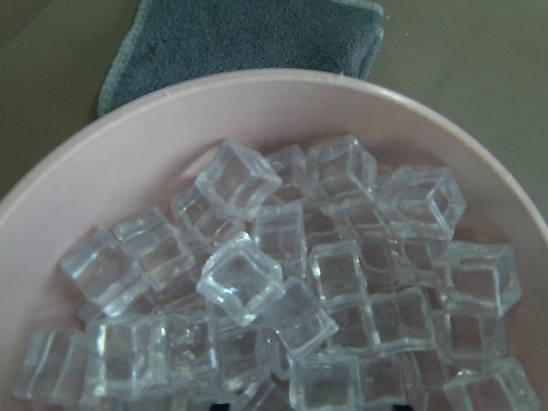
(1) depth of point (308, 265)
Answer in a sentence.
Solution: Its depth is about 158 millimetres.
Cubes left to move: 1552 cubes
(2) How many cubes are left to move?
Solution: 1552 cubes
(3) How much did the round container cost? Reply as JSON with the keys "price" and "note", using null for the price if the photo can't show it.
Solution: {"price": null, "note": "The photo can't show what the container cost."}
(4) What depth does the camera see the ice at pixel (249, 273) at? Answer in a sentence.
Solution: That's 156 millimetres.
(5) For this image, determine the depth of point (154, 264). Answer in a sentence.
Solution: It's 150 millimetres away.
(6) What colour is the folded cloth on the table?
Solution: Dark blue-grey
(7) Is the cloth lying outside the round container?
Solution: Yes, the cloth is lying outside the container.
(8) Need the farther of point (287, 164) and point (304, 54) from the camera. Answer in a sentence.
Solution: I'd go with point (304, 54).
